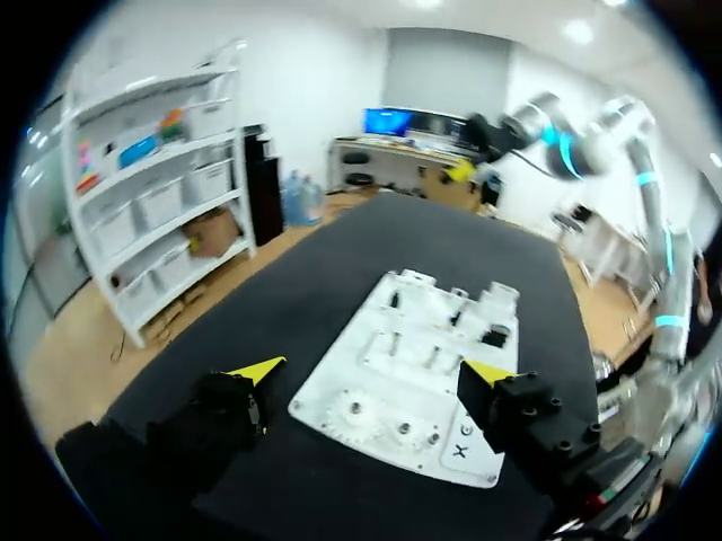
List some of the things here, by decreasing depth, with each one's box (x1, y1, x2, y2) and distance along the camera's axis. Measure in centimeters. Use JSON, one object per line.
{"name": "desk", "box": [328, 136, 475, 192], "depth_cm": 272.8}
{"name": "computer monitor", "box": [364, 109, 413, 138], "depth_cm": 260.6}
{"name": "blue water bottle", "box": [301, 176, 324, 225], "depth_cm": 193.3}
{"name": "black cabinet", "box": [245, 130, 283, 247], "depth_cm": 153.6}
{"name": "cardboard box", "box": [183, 207, 240, 257], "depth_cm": 124.2}
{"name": "white storage bin", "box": [153, 240, 193, 291], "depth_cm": 107.0}
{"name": "white storage bin", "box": [188, 159, 231, 203], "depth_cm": 106.6}
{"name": "white storage bin", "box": [185, 98, 232, 140], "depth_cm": 92.4}
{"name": "white plastic board", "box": [289, 269, 518, 488], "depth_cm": 25.4}

